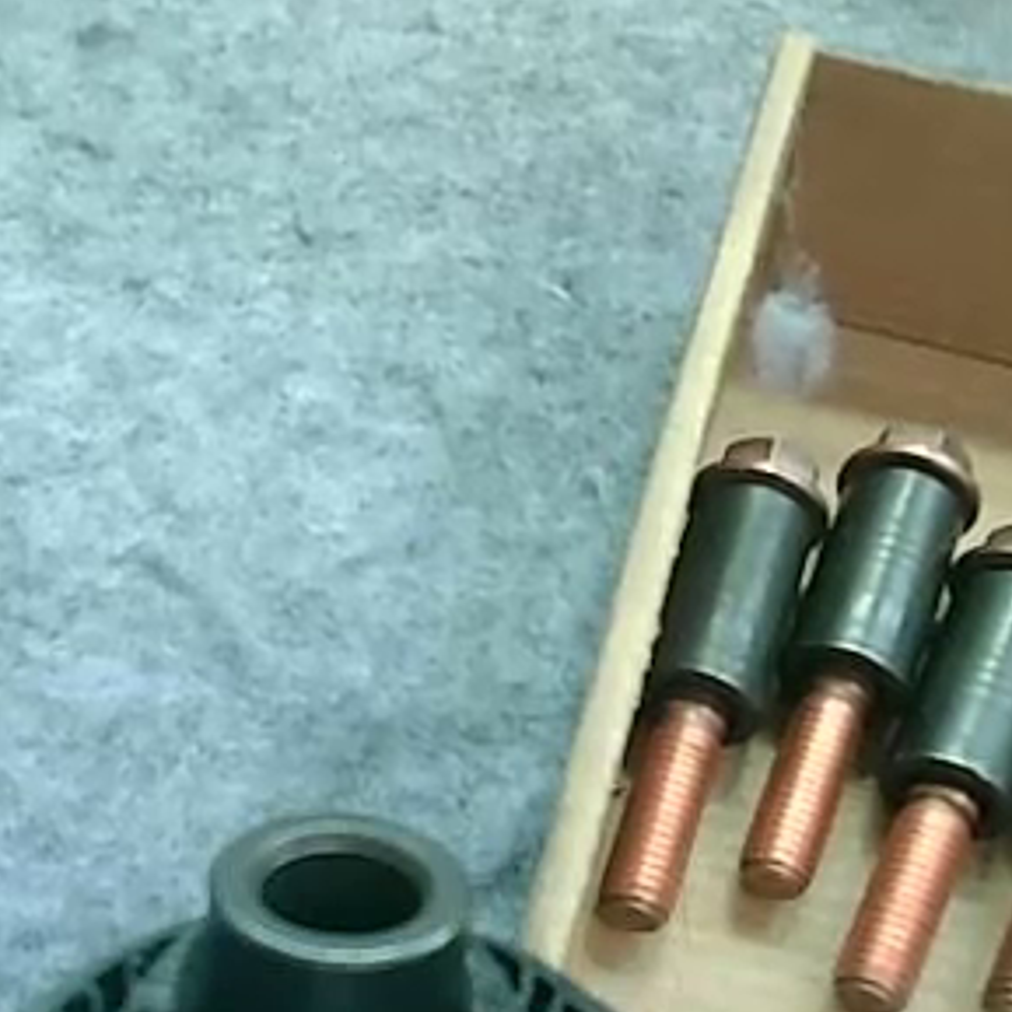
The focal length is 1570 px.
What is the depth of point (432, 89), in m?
0.293
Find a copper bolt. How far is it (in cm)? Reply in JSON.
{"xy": [681, 754], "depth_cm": 20.5}
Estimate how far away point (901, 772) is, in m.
0.206
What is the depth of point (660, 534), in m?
0.174
